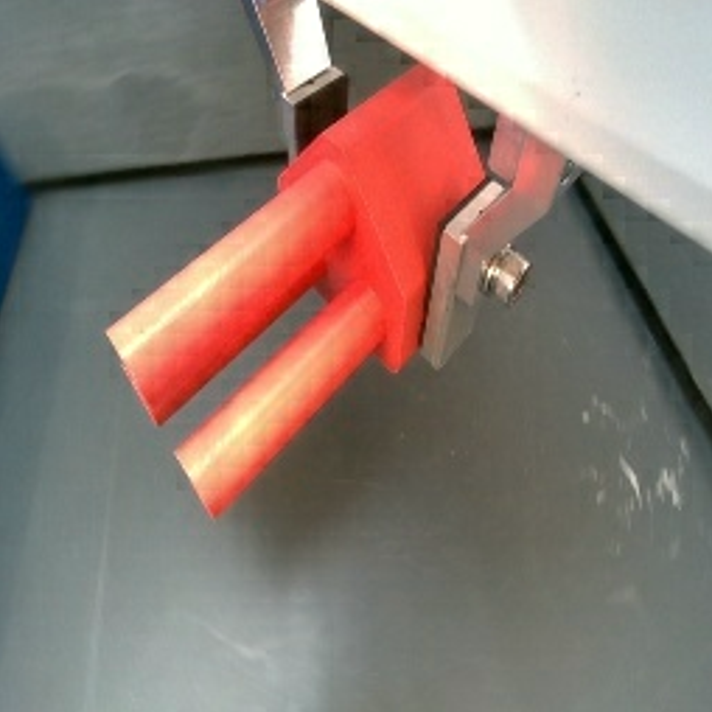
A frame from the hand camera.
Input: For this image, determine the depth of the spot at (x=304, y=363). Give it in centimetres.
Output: Somewhere near 11.7 cm.
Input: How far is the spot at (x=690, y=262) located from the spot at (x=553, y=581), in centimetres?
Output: My estimate is 13.4 cm.
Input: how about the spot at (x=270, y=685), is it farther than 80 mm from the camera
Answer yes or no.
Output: Yes.
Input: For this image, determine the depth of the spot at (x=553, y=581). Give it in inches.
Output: Roughly 6.3 in.
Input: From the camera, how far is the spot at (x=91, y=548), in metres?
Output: Estimated at 0.160 m.
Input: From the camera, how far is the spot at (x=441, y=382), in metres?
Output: 0.198 m, roughly.
